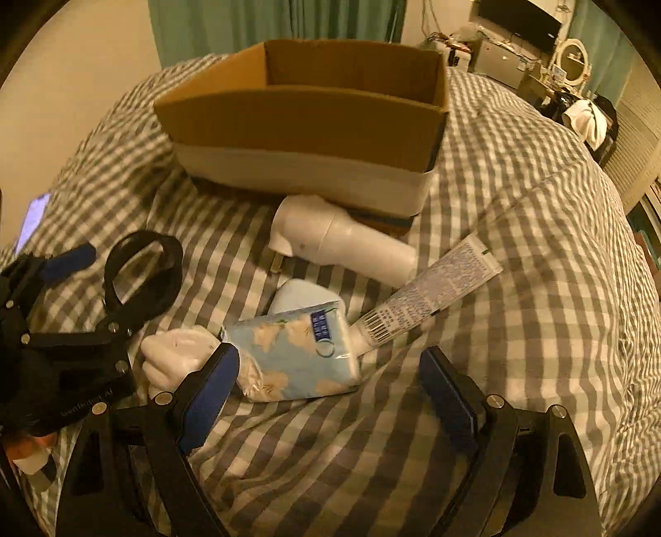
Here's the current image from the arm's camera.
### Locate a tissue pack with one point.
(298, 355)

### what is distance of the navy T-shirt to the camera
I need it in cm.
not in the image

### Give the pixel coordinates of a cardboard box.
(302, 124)

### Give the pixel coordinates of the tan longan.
not in this picture

